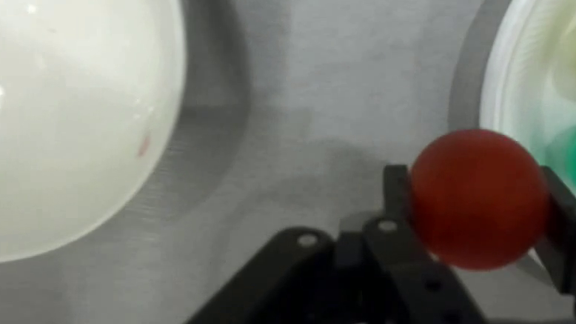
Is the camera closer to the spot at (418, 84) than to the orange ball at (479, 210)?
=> No.
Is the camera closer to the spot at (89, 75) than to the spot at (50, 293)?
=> Yes.
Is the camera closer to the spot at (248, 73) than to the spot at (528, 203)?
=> No.
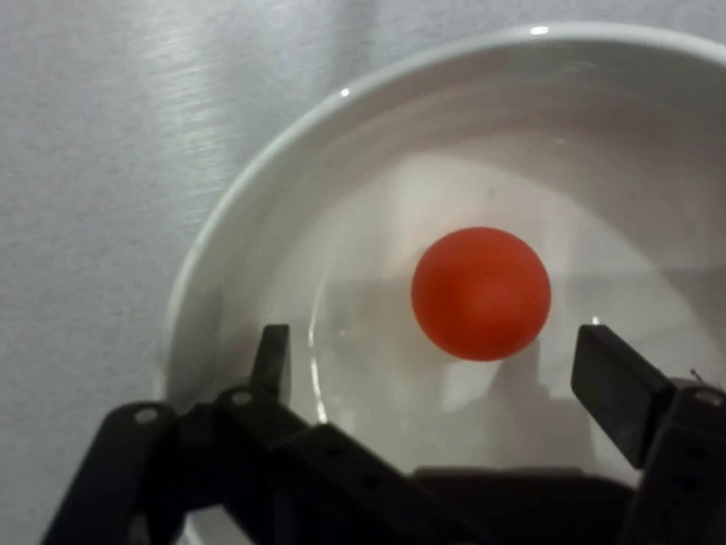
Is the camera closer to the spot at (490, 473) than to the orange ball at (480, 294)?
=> Yes.
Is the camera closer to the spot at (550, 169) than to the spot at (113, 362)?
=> Yes.
